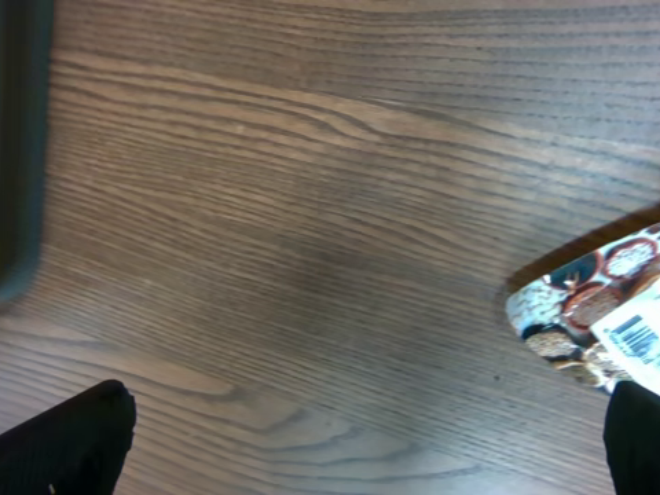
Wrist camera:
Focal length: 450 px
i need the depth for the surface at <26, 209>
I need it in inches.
I'd say 10.5 inches.
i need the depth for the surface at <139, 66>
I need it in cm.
The depth is 24.7 centimeters.
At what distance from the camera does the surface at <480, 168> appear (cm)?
About 20.0 centimeters.
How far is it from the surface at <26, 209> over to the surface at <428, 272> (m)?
~0.229 meters
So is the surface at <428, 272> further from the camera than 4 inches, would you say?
yes
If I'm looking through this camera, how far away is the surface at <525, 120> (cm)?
19.2 centimeters.
